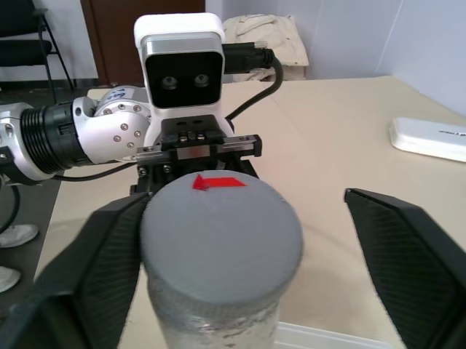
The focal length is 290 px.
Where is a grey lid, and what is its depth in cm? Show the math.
Pixel: (223, 225)
Edges: (141, 238), (301, 238)
Apparent size = 301 - 141 = 160 px
True size ≈ 4.7 cm
Depth = focal length * true size / apparent size = 290 * 4.7 / 160 = 8.5 cm
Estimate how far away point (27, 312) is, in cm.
5.3
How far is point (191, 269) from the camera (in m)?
0.07
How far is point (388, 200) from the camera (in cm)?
8.2
